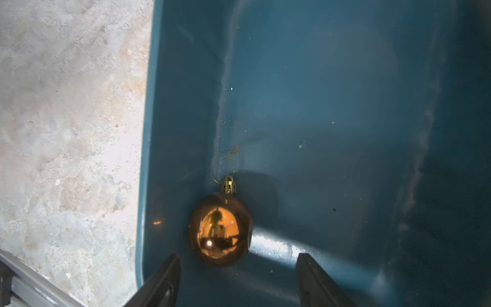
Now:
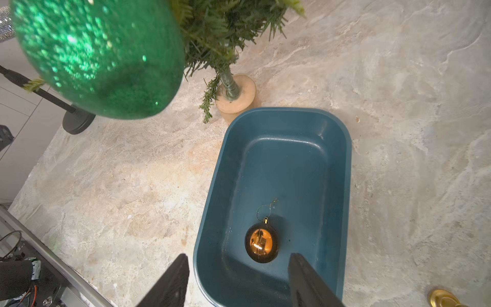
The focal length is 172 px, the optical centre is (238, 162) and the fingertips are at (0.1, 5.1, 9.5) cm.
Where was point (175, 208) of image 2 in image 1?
[119, 163]
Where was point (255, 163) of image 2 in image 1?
[251, 57]
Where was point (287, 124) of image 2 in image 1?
out of view
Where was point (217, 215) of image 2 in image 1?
[181, 174]
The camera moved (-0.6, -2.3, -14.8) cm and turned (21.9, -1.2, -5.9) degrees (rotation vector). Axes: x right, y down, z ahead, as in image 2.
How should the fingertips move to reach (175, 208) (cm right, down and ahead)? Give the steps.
Same point in image 1: (119, 163)
Lens distortion: small
Corrected for the turn = (119, 163) rotated by (-21.9, 1.2, 5.9) degrees = (114, 218)
Parallax in x = 114 - 175 = -61 px
Pixels from centre = 114 - 238 = -124 px
Depth = (focal length * move right - pixels from centre * move ahead) / parallax = (172 * (-0.6) - (-124) * (-14.8)) / (-61) = (-103.2 - 1835.2) / (-61) = -1938.4 / (-61) = 31.8 cm
Right of the camera ~ -11.6 cm
Down from the camera ~ 7.8 cm
From the fingertips = (right, down, depth) - fingertips = (-11.6, 7.8, 31.8) - (0.1, 5.1, 9.5) = (-11.7, 2.7, 22.3) cm
Between the fingers? no
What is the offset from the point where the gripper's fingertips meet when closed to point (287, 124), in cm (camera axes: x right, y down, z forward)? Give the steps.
Same point in image 1: out of view, so can't triangulate
Estimated depth ~ 26.3 cm
Right of the camera ~ 7.6 cm
Down from the camera ~ -5.5 cm
From the fingertips = (right, down, depth) - fingertips = (7.6, -5.5, 26.3) - (0.1, 5.1, 9.5) = (7.5, -10.6, 16.8) cm
Between the fingers? no
